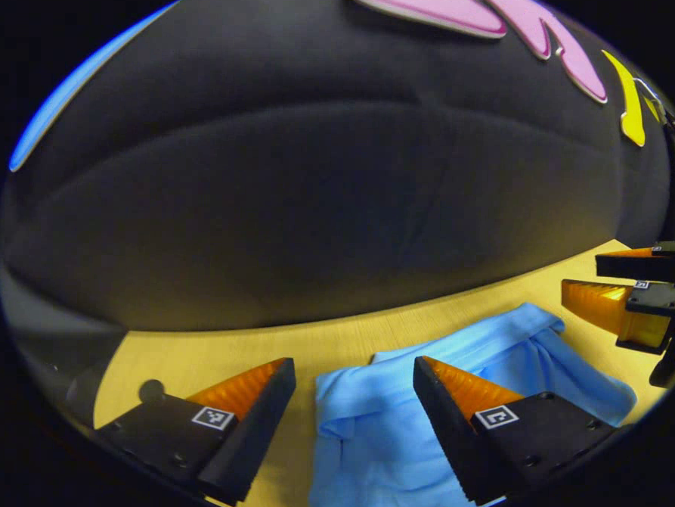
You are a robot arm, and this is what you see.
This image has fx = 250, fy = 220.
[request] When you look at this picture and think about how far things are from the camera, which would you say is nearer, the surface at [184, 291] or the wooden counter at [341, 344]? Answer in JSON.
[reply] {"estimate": "surface at [184, 291]"}
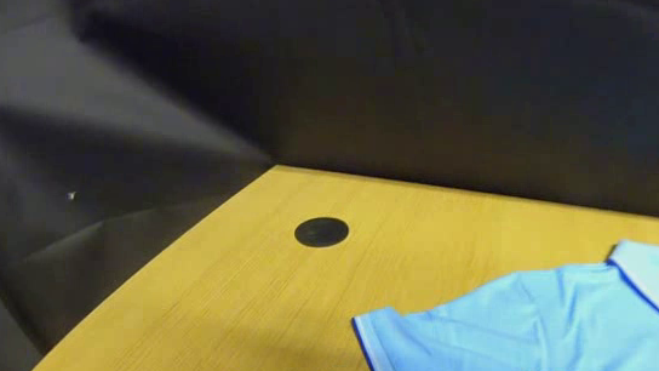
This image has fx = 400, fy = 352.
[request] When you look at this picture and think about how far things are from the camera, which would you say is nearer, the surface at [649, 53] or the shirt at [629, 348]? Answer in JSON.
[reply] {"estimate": "shirt at [629, 348]"}
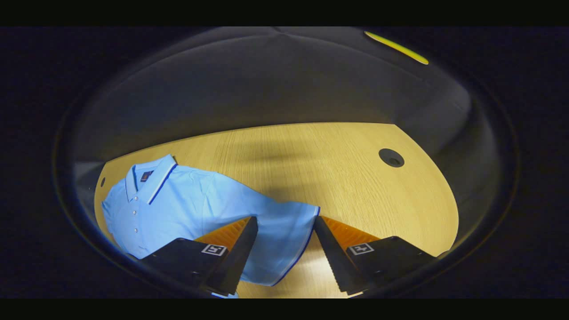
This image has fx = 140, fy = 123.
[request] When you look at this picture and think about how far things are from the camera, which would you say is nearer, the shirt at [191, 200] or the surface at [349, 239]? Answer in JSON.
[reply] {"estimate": "surface at [349, 239]"}
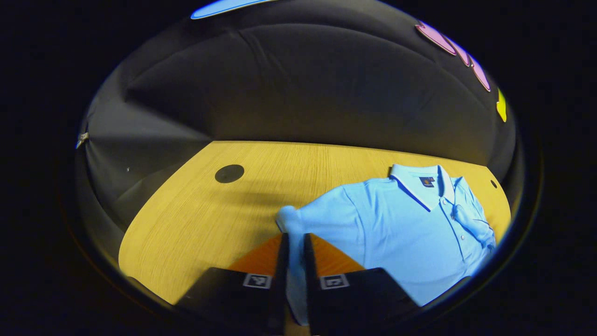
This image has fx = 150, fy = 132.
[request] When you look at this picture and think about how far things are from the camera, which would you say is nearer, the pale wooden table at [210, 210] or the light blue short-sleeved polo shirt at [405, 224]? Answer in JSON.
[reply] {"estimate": "light blue short-sleeved polo shirt"}
